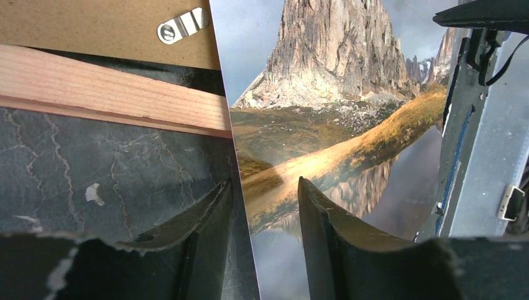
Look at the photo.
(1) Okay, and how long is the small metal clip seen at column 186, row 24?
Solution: around 2.3 cm
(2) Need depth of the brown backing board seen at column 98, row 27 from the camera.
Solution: Looks like 9.1 cm.
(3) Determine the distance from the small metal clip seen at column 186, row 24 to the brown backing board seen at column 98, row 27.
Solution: Roughly 3.2 cm in a straight line.
